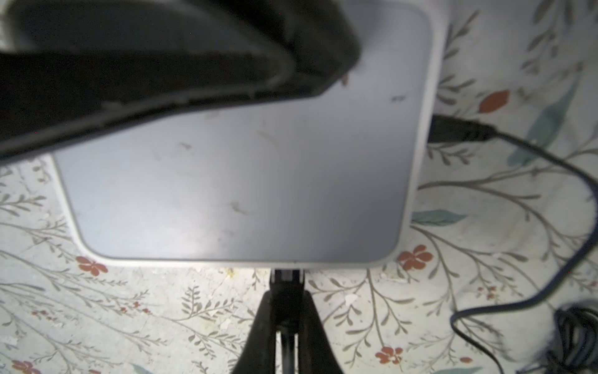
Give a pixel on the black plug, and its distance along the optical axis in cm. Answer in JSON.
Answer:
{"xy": [287, 280], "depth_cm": 7.9}

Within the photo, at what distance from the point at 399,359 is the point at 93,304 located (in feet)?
0.619

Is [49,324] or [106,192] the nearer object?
[106,192]

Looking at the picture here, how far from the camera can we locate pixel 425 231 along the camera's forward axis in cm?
9.6

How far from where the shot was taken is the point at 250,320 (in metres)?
0.123

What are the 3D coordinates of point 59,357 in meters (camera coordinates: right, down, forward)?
(-0.155, 0.111, 0.142)

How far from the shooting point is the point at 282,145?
6.1 centimetres

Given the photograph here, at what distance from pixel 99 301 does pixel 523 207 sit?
217 mm

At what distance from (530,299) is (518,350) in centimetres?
4.4

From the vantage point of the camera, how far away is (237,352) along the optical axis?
0.135 m

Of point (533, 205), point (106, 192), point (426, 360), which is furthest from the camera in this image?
point (426, 360)

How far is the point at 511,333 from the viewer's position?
12.3 centimetres

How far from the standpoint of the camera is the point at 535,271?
10.4cm

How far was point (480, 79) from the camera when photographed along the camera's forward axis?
0.233 feet

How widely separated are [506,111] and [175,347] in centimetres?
20.4

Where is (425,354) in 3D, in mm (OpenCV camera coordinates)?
(87, 102, 133)

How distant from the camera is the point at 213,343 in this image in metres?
0.132

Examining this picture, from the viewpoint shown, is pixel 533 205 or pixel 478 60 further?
pixel 533 205

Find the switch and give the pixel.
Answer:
[246, 181]
